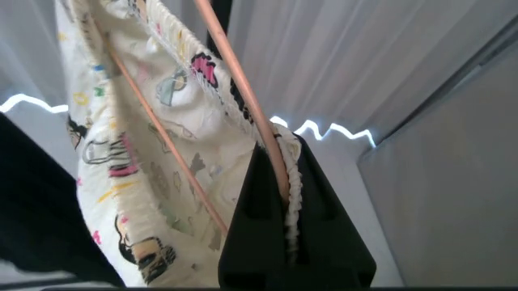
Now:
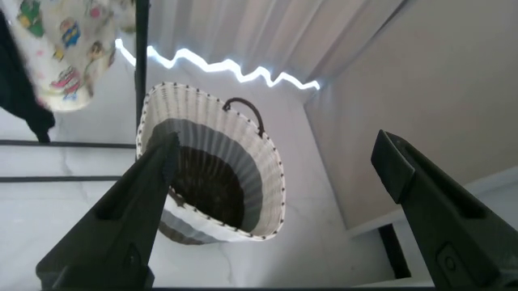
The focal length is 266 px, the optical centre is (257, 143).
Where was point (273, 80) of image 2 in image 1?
[322, 133]
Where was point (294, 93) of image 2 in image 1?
[344, 145]
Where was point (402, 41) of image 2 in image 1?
[478, 106]
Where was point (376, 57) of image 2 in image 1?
[444, 119]
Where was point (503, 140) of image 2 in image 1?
out of view
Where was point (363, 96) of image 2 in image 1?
[429, 161]
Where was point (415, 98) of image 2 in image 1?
[499, 177]
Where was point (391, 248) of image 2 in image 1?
out of view
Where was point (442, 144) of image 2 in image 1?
out of view
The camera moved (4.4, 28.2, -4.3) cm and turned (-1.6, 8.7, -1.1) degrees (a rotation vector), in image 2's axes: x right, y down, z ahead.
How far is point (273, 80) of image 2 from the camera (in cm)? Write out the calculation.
Same point in image 1: (322, 133)
Lens distortion: small
Without the rotation = (322, 133) rotated by (1.6, -8.7, 1.1) degrees = (281, 127)
Disparity in y = 127 - 80 = 47 px
Pixels from centre = 127 - 143 = -16 px
Depth = (focal length × move down - pixels from centre × move ahead) / disparity = (266 × 28.2 - (-16) × (-4.3)) / 47 = (7501.2 - 68.8) / 47 = 7432.4 / 47 = 158.1 cm
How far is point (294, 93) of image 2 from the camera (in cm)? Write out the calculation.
Same point in image 1: (344, 145)
Lens distortion: small
Without the rotation = (344, 145) rotated by (1.6, -8.7, 1.1) degrees = (301, 139)
Disparity in y = 139 - 93 = 46 px
Pixels from centre = 139 - 143 = -4 px
Depth = (focal length × move down - pixels from centre × move ahead) / disparity = (266 × 28.2 - (-4) × (-4.3)) / 46 = (7501.2 - 17.2) / 46 = 7484 / 46 = 162.7 cm
